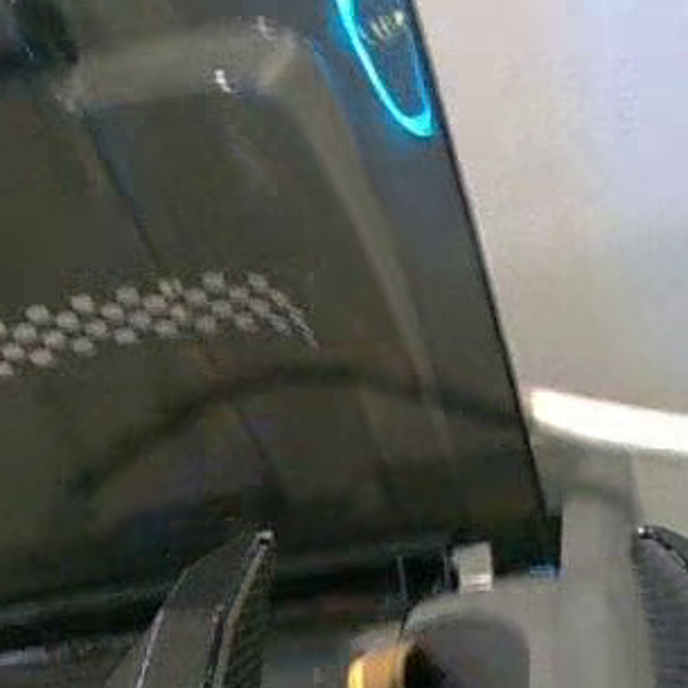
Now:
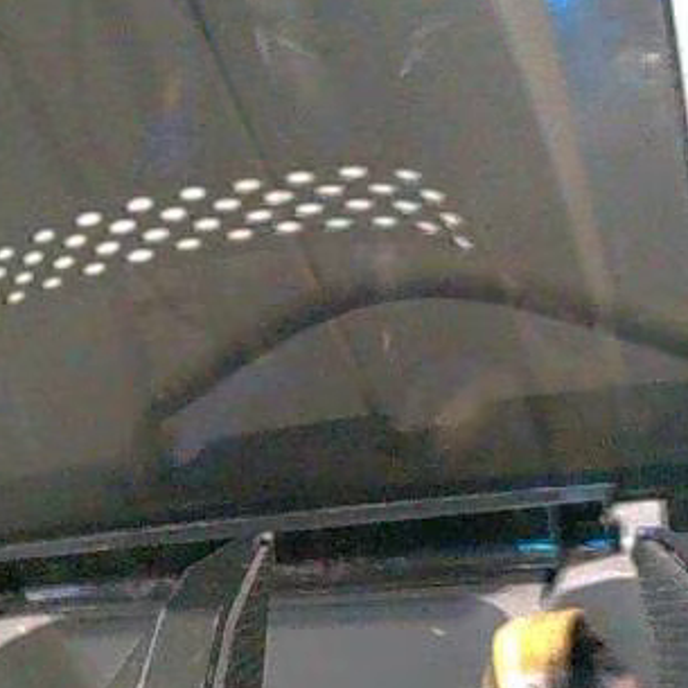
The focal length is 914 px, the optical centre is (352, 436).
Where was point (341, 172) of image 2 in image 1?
[205, 282]
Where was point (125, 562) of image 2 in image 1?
[42, 633]
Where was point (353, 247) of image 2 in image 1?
[221, 344]
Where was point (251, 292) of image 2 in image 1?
[141, 384]
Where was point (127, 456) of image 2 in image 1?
[40, 533]
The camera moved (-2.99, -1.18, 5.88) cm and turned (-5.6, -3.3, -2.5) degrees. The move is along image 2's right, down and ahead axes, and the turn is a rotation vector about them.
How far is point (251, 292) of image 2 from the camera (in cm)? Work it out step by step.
Same point in image 1: (141, 384)
Lens distortion: small
With the camera's turn undone = (141, 384) rotated by (5.6, 3.3, 2.5) degrees = (198, 287)
Parallax in x = 198 - 251 = -53 px
Pixels from centre = 198 - 352 = -154 px
Depth = (focal length × move right - pixels from centre × move ahead) / parallax = (914 × (-2.99) - (-154) × 5.88) / (-53) = (-2732.86 - (-905.52)) / (-53) = -1827.34 / (-53) = 34.5 cm
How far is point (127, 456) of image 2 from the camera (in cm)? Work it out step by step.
Same point in image 1: (40, 533)
Lens distortion: small
With the camera's turn undone = (40, 533) rotated by (5.6, 3.3, 2.5) degrees = (97, 430)
Parallax in x = 97 - 127 = -30 px
Pixels from centre = 97 - 352 = -255 px
Depth = (focal length × move right - pixels from centre × move ahead) / parallax = (914 × (-2.99) - (-255) × 5.88) / (-30) = (-2732.86 - (-1499.4)) / (-30) = -1233.46 / (-30) = 41.1 cm
